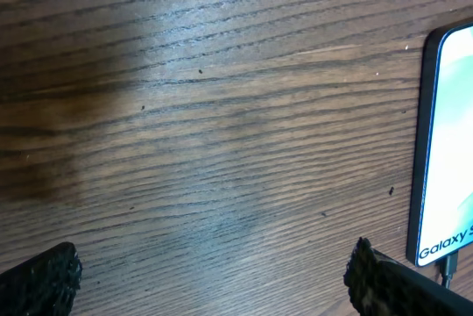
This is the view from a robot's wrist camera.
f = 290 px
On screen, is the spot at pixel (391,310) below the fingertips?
Yes.

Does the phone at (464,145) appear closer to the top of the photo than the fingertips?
Yes.

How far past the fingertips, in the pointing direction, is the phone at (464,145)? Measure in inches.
The forward distance from the fingertips along the approach axis to the phone at (464,145) is 3.2 inches.

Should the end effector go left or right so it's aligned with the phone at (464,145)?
Horizontally, the phone at (464,145) is offset from the gripper to the right.

